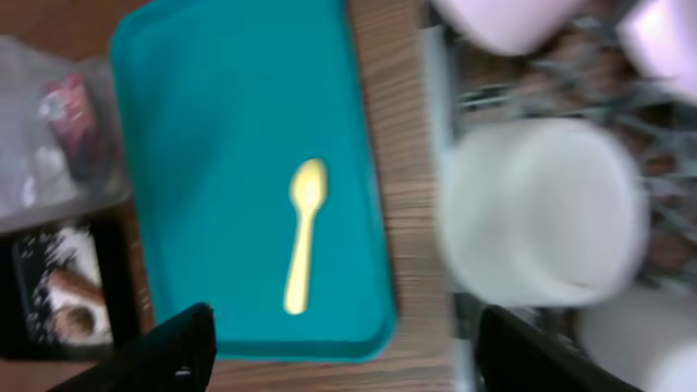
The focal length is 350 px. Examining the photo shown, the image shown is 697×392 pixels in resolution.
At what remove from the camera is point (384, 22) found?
0.315m

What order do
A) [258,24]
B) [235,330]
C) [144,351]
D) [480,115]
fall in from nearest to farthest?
[144,351] < [480,115] < [258,24] < [235,330]

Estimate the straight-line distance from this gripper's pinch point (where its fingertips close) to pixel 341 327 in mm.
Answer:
276

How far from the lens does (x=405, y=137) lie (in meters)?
0.317

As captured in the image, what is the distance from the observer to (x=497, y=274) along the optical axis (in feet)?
0.615

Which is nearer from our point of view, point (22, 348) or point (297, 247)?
point (297, 247)

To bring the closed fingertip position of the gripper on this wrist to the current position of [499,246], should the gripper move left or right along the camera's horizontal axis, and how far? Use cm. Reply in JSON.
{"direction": "right", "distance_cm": 7.9}

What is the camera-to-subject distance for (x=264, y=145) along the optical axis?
1.211 feet

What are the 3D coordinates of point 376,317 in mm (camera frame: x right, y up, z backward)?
(30, -118, -340)

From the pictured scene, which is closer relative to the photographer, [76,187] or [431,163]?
[431,163]

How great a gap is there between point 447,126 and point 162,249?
38.0 centimetres

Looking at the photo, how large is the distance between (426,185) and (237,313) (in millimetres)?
256

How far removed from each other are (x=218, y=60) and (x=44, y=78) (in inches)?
9.05

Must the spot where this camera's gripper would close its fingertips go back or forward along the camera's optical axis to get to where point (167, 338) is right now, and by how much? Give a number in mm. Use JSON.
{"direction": "back", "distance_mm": 23}

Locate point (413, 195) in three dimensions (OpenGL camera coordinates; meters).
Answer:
(0.061, -0.001, -0.318)

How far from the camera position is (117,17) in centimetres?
43.4

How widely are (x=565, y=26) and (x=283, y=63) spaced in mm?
244

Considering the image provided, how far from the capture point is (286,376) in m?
0.392

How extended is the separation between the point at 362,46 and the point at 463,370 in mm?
274

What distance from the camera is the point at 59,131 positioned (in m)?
0.435

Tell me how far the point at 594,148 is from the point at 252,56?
31.5 cm

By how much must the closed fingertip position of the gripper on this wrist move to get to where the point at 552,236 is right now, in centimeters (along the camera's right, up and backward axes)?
(9.9, 1.5, -7.3)

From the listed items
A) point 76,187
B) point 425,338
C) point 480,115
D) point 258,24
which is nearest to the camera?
point 480,115

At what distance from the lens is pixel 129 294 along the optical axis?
1.528 feet

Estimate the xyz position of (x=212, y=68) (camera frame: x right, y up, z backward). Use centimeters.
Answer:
(-14.5, 13.8, -38.5)

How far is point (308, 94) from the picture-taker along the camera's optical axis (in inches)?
13.60

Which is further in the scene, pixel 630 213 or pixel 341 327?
pixel 341 327
